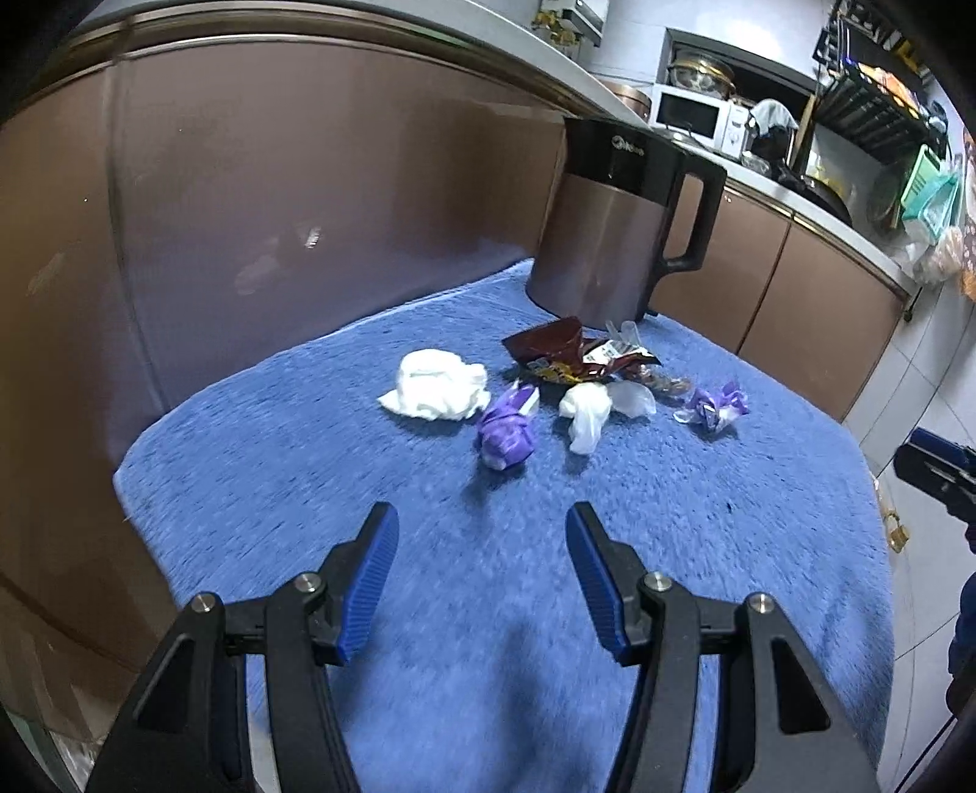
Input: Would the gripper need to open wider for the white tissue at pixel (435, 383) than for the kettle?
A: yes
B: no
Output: B
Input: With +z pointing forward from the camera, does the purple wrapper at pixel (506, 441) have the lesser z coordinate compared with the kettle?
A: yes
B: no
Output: A
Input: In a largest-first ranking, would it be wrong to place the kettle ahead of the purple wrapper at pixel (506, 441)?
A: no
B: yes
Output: A
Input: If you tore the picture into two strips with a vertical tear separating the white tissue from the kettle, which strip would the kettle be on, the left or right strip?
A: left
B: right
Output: B
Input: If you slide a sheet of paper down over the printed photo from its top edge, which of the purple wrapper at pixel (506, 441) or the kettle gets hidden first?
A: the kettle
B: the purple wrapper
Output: A
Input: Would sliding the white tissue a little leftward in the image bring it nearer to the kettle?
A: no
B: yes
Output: A
